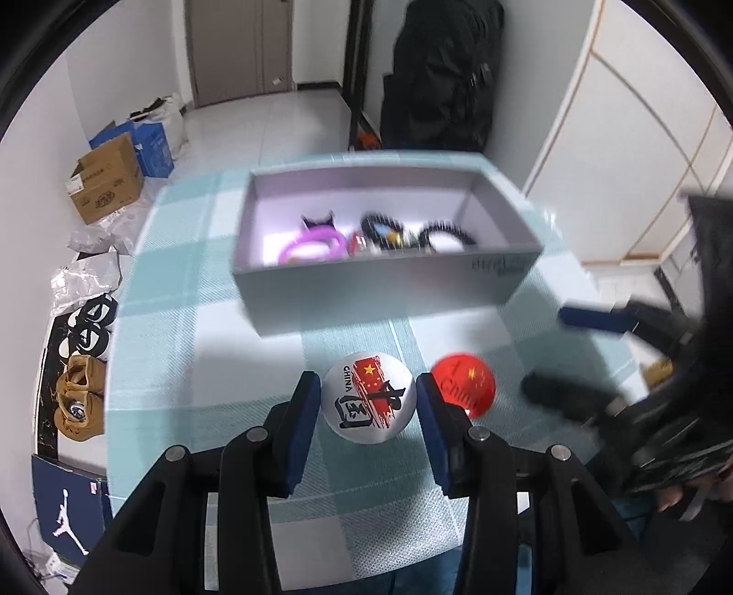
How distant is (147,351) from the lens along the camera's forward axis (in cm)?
15.0

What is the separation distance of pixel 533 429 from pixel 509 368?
0.045m

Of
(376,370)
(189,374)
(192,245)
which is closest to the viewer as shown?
(376,370)

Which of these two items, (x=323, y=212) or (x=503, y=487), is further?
(x=323, y=212)

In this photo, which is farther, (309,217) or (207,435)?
(309,217)

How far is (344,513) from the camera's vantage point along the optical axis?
117 mm

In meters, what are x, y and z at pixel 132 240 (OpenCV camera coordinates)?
(-0.747, -0.230, 0.651)

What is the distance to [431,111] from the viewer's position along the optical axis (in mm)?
399

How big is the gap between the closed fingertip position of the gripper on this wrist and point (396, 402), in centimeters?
2.2

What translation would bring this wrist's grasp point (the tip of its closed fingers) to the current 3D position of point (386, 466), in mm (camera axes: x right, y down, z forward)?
(11, 47, 3)

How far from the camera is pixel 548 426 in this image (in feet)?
0.486

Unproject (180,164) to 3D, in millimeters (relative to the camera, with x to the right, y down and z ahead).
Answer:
(-918, -729, 1034)

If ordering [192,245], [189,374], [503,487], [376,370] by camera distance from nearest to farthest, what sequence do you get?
[503,487] → [376,370] → [189,374] → [192,245]

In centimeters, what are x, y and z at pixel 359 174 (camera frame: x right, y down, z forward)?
(-0.5, -10.0, 18.8)

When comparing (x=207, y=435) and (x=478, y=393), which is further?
(x=478, y=393)

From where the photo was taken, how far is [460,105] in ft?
1.214

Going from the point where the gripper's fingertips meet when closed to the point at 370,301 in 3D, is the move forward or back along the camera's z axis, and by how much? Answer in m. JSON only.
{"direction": "forward", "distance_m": 0.030}

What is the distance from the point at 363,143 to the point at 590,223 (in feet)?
2.947

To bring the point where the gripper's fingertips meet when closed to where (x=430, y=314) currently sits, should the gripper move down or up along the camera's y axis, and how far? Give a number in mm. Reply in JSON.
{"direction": "up", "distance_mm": 33}

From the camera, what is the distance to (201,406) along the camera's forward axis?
0.456ft

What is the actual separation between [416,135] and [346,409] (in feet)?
1.668

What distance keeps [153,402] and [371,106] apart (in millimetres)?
1417

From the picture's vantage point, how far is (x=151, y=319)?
16.3 cm

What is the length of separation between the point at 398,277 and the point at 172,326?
15.6cm

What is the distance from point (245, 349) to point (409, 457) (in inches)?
4.57

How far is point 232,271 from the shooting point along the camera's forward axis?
0.387ft

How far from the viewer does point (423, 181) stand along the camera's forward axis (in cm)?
20.3
